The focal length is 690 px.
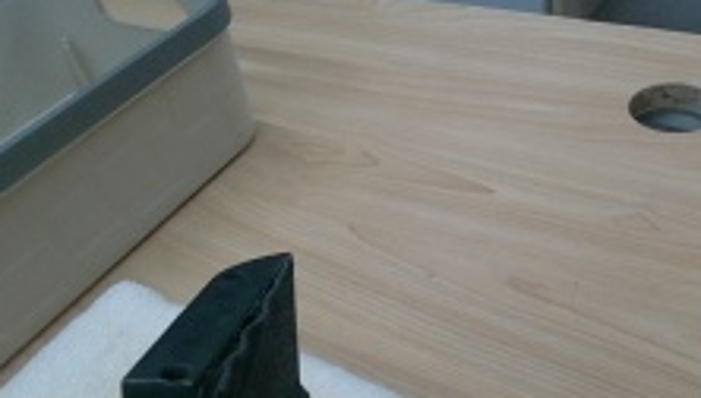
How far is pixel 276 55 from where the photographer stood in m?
0.52

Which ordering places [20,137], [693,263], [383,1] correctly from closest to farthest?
[693,263] < [20,137] < [383,1]

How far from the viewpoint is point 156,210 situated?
37.7cm

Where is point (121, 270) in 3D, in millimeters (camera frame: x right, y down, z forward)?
(-114, 37, 364)

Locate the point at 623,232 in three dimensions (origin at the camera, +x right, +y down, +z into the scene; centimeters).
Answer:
(12.6, 1.5, 30.4)

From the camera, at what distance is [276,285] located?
3.61 inches

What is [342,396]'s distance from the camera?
20.7 cm

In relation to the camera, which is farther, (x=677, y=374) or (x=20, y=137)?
(x=20, y=137)

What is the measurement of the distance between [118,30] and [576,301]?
0.34 m

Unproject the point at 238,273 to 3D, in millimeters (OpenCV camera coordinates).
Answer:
(-15, 10, 95)

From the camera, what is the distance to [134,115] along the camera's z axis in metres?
0.35

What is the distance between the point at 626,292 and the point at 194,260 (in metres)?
0.21

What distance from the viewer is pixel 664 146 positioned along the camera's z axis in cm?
34.5

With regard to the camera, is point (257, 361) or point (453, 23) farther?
point (453, 23)

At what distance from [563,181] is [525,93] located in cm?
8.9

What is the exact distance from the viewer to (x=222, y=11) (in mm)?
375

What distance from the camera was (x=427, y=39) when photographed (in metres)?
0.49

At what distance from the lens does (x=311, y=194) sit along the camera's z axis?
37.9 centimetres

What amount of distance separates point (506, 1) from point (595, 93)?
123.0 centimetres

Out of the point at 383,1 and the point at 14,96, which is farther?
the point at 383,1

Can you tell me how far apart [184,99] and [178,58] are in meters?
0.02

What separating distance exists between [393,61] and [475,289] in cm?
22.1

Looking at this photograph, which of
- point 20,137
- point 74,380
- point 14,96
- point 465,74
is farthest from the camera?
point 14,96
